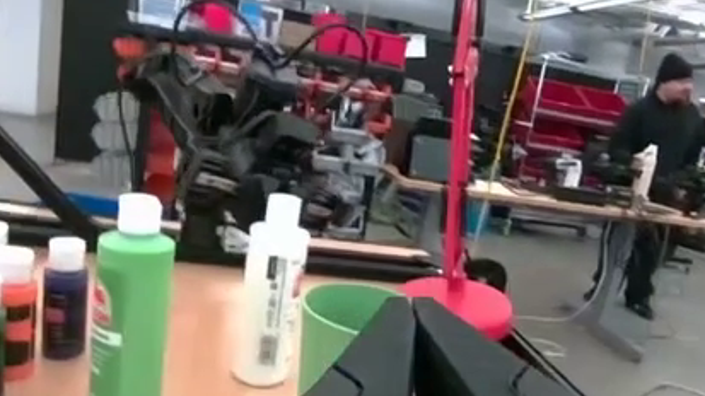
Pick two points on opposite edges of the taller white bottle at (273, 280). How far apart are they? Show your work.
Physical span ~ 16.4 cm
Edges: (260, 386), (284, 195)
Span in the image = sqrt((284 - 260)**2 + (386 - 195)**2) = 193 px
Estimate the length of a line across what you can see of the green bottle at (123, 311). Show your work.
Physical span ~ 4.8 cm
Edges: (92, 309), (167, 315)
Span in the image = sqrt((167 - 92)**2 + (315 - 309)**2) = 75 px
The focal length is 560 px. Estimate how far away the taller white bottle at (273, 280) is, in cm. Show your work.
Distance = focal length * physical span / span in the image = 560 * 16.4 / 193 = 47.6 cm
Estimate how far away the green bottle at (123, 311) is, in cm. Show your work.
Distance = focal length * physical span / span in the image = 560 * 4.8 / 75 = 35.8 cm
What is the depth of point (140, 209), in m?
0.361
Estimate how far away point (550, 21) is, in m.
4.972
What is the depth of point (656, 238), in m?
3.116
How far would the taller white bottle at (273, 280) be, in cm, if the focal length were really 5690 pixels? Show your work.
Distance = focal length * physical span / span in the image = 5690 * 16.4 / 193 = 483.5 cm
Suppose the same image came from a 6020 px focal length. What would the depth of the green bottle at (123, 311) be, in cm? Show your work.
Distance = focal length * physical span / span in the image = 6020 * 4.8 / 75 = 385.3 cm
